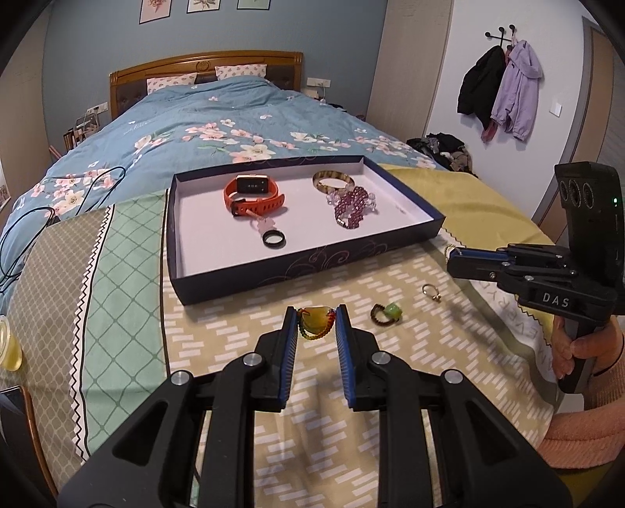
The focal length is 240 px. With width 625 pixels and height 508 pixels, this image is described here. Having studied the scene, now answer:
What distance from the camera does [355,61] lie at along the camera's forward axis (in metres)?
1.924

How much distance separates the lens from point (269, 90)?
1491 mm

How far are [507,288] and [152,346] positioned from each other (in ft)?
0.843

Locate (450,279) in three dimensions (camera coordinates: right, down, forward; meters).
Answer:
(0.148, 0.030, 0.231)

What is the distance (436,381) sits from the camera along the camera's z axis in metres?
0.069

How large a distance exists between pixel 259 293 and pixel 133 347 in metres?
0.115

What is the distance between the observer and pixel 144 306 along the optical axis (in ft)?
0.518

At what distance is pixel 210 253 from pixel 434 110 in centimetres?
215.4

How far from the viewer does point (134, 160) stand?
517mm

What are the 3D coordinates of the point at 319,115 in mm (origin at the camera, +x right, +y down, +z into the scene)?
(25, -722, 1131)

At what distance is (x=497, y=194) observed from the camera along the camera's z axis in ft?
1.520

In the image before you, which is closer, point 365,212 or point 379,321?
point 379,321

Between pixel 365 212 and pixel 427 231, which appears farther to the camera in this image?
pixel 365 212

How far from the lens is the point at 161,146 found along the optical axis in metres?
0.519

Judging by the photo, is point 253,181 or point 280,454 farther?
point 253,181

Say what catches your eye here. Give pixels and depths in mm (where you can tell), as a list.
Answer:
- black ring (274, 240)
- dark blue tray (313, 258): 199 mm
- bangle (334, 179)
- green-stone ring (386, 313)
- orange watch (253, 194)
- yellow beaded ring (315, 323)

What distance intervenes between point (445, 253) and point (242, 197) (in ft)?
0.854

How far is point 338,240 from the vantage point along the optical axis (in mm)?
252
